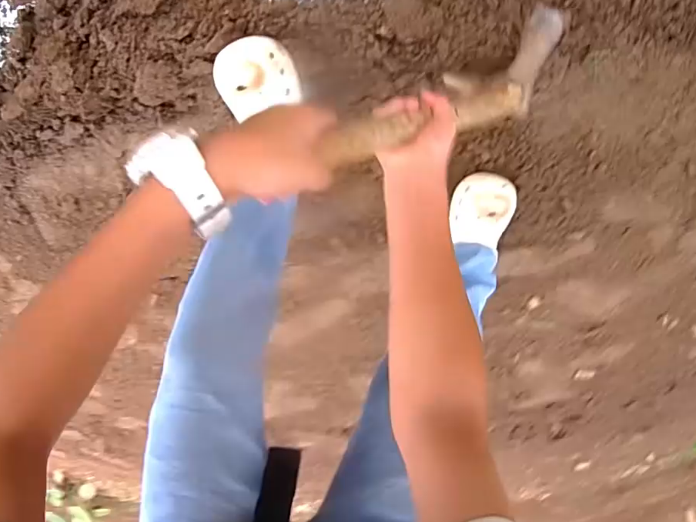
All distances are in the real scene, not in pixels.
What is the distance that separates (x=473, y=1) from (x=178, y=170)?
21.14 inches

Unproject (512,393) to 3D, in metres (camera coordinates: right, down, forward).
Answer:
(0.507, 0.413, 1.361)

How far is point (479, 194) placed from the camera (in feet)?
2.532

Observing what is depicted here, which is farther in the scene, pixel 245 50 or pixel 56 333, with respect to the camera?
pixel 245 50

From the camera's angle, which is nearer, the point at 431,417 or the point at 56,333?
the point at 56,333

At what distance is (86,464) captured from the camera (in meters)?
2.111

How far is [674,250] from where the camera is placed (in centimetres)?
96.1

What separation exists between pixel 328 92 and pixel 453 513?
0.604 meters

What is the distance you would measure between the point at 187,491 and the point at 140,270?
0.759ft

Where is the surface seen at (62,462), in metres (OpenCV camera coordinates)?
(-1.591, 1.174, 2.153)

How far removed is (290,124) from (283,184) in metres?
0.035

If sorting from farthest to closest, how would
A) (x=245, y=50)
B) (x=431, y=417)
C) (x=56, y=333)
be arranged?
(x=245, y=50) → (x=431, y=417) → (x=56, y=333)

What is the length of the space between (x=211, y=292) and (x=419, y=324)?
8.00 inches

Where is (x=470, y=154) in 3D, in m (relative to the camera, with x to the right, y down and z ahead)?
(0.208, -0.176, 0.766)

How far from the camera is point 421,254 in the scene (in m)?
0.363

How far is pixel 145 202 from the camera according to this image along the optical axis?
0.220m

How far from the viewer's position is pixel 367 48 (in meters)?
0.611

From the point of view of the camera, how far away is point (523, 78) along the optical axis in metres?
0.614

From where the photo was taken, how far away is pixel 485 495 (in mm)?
261

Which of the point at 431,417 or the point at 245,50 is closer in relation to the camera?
the point at 431,417

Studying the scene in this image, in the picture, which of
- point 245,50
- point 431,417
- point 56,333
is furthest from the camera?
point 245,50

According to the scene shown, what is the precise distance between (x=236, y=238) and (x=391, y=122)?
189 millimetres

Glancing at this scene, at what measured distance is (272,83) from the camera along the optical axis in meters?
0.597
